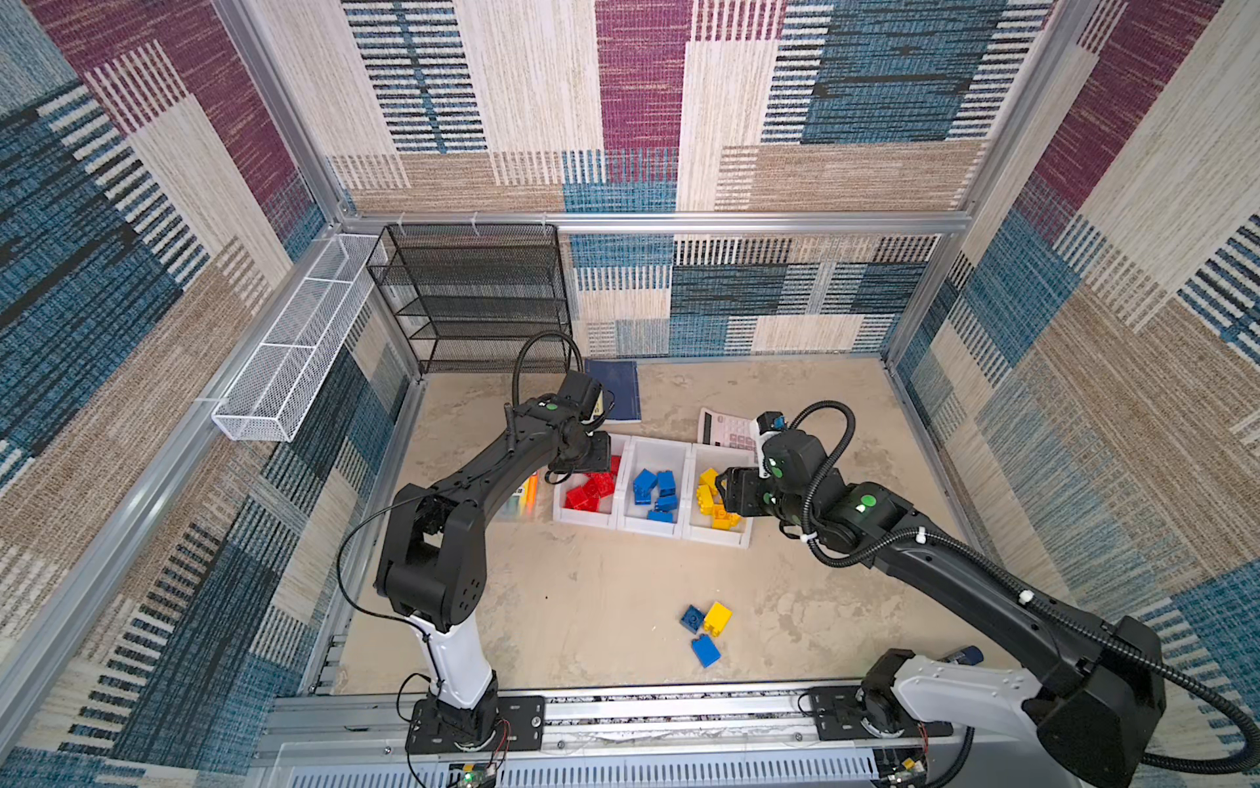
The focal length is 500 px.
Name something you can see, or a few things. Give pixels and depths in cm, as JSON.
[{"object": "blue lego", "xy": [704, 649], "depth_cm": 82.3}, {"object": "black wire shelf rack", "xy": [470, 297], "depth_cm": 111.2}, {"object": "white wire mesh basket", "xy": [268, 394], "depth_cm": 71.9}, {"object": "aluminium rail front", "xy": [741, 737], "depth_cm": 74.1}]
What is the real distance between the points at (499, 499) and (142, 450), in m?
0.420
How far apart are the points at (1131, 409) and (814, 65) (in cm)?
66.4
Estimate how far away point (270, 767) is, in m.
0.722
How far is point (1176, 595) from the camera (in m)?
0.615
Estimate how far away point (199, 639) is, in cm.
64.8
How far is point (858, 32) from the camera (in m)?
0.738
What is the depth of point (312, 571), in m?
0.865
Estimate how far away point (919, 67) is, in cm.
77.9
